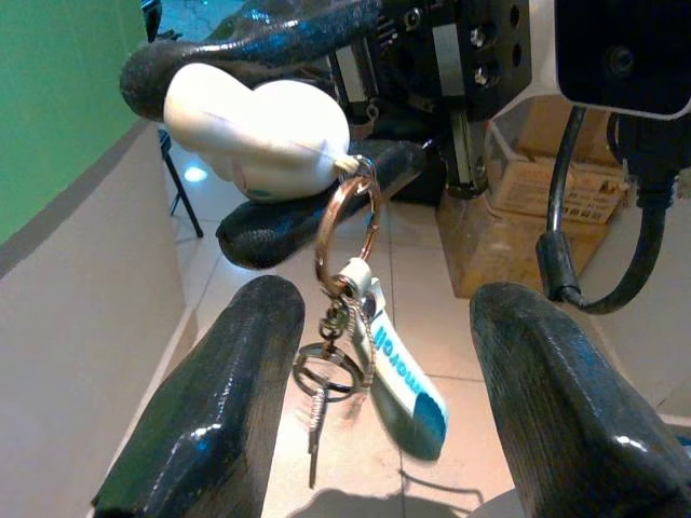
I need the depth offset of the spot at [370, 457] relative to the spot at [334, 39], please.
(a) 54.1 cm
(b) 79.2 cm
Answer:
b
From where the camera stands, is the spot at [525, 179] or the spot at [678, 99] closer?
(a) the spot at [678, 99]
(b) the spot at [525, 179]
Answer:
a
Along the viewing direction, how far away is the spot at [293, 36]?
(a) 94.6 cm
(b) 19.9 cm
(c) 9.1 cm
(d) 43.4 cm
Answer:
c
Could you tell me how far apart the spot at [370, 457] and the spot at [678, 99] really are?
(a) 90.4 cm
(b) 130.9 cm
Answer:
a
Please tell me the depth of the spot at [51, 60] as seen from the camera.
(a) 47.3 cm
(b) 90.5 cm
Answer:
a
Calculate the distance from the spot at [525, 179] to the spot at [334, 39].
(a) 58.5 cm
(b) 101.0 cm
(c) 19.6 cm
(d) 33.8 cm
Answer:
b
